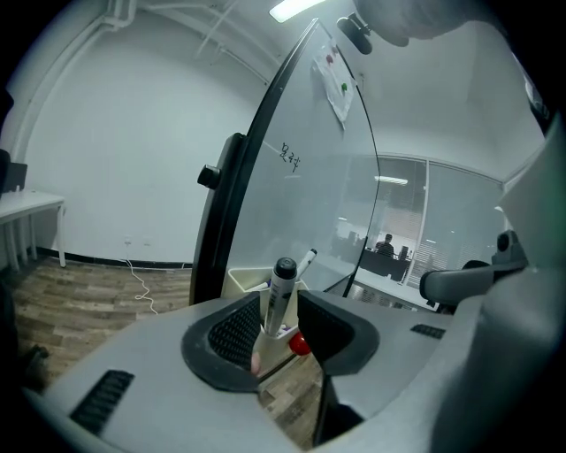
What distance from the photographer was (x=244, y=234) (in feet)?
0.57

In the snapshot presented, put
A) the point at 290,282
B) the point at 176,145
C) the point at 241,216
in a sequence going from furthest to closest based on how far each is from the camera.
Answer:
the point at 176,145 > the point at 241,216 > the point at 290,282

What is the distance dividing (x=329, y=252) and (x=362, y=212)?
422mm

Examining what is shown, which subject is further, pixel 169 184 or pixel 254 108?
pixel 254 108

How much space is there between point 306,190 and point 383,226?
5.790ft

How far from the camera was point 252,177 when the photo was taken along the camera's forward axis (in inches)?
6.40

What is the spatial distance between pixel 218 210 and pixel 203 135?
1.95 m

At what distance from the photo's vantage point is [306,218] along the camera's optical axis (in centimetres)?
27.5

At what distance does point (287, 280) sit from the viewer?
0.309ft

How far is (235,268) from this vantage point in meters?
0.18

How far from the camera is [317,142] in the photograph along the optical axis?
0.792ft

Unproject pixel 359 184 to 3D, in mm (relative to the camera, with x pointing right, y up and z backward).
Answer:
(351, 189, -528)

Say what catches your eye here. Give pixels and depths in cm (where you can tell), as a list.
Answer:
- whiteboard marker (281, 293): 9.7 cm
- white marker tray (240, 282)

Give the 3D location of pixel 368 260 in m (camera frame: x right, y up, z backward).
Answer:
(1.160, -0.446, -1.551)

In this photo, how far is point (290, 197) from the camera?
0.733 ft

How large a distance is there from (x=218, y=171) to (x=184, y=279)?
1910mm

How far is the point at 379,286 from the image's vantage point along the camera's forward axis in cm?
115.9

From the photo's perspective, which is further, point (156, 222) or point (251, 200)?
point (156, 222)
